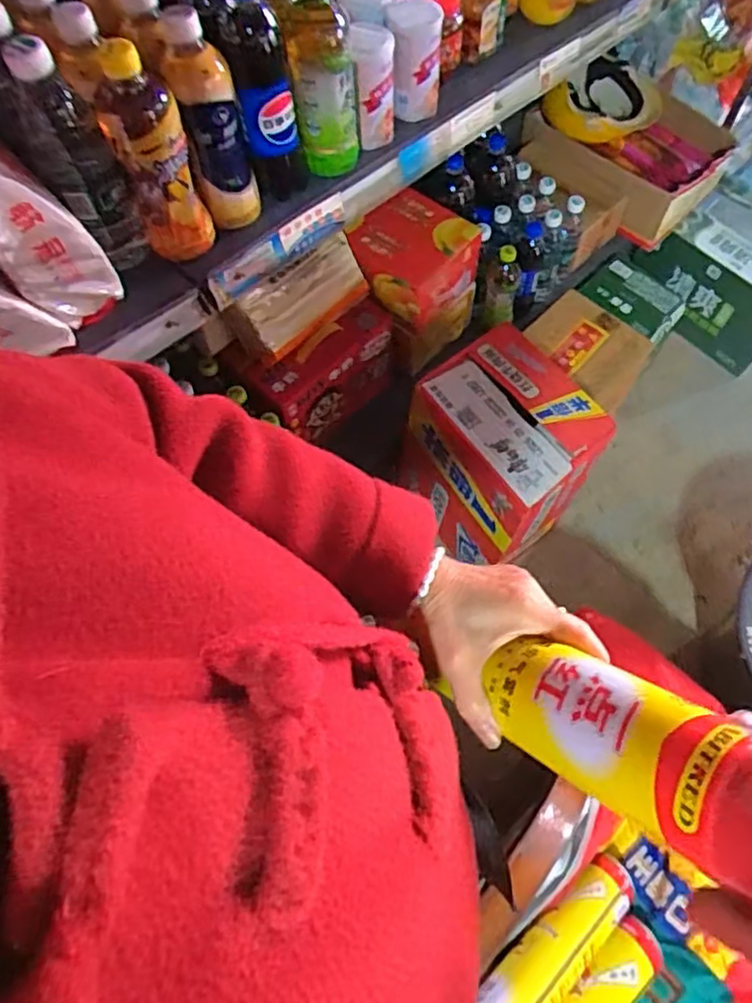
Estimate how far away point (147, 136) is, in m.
0.584
